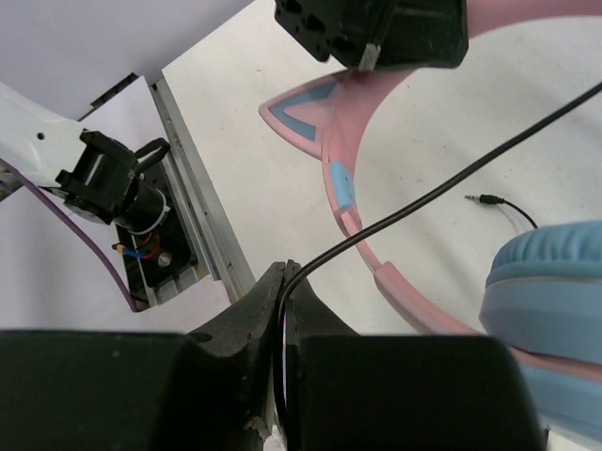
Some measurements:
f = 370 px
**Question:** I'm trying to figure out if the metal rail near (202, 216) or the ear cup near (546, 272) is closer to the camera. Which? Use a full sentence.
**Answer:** When the metal rail near (202, 216) and the ear cup near (546, 272) are compared by distance to the camera, the closer is the ear cup.

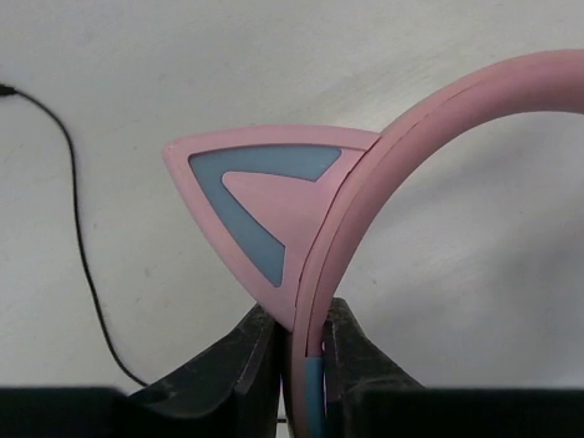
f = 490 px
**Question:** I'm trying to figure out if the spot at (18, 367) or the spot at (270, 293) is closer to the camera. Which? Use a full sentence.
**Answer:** When the spot at (18, 367) and the spot at (270, 293) are compared by distance to the camera, the closer is the spot at (270, 293).

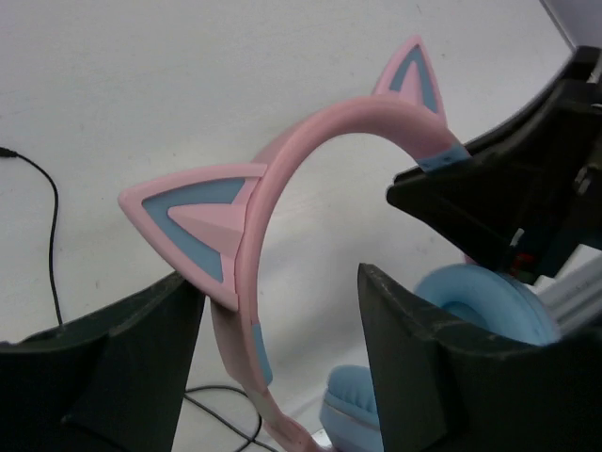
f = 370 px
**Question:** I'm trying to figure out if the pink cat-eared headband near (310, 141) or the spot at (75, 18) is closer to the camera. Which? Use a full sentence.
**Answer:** When the pink cat-eared headband near (310, 141) and the spot at (75, 18) are compared by distance to the camera, the closer is the pink cat-eared headband near (310, 141).

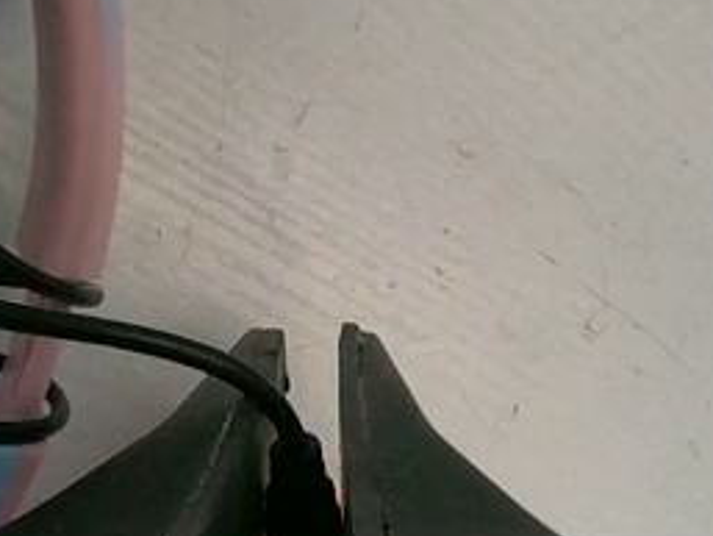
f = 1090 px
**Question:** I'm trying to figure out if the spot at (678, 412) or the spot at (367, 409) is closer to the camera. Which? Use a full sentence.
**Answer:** When the spot at (678, 412) and the spot at (367, 409) are compared by distance to the camera, the closer is the spot at (367, 409).

